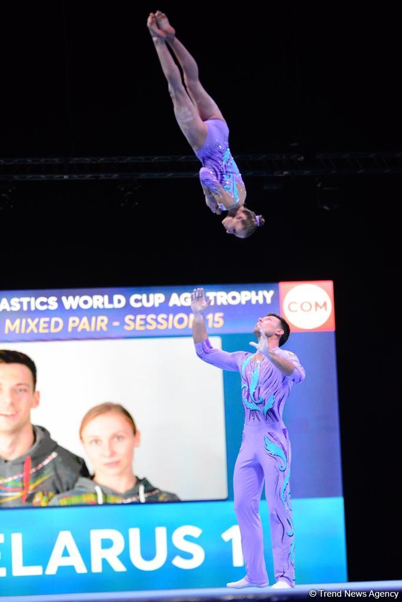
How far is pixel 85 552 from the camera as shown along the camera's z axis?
15.5 metres

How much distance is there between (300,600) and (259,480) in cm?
404

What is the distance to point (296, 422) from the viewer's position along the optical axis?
16.0m

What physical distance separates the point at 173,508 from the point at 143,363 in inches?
49.7

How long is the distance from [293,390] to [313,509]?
3.40 ft

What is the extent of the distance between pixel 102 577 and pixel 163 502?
2.62ft

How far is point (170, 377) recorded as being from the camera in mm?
15859

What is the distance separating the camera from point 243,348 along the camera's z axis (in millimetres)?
15977

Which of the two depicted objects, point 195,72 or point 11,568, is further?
point 11,568

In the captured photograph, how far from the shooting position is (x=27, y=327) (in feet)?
52.3

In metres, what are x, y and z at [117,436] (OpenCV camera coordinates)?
(-0.70, 1.13, 15.64)

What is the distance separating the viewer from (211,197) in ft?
35.2

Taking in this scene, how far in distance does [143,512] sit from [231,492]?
30.0 inches

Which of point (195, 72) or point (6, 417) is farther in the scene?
point (6, 417)

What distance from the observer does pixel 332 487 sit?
15.8 metres

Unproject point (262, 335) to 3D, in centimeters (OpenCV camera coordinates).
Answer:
(37, 21, 1134)

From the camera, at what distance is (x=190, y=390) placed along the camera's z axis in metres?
15.8

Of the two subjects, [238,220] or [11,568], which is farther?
[11,568]

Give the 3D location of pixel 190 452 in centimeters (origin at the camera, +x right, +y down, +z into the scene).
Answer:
(-9, 128, 1571)

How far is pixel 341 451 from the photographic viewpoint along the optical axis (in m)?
16.4

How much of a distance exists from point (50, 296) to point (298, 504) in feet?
9.11
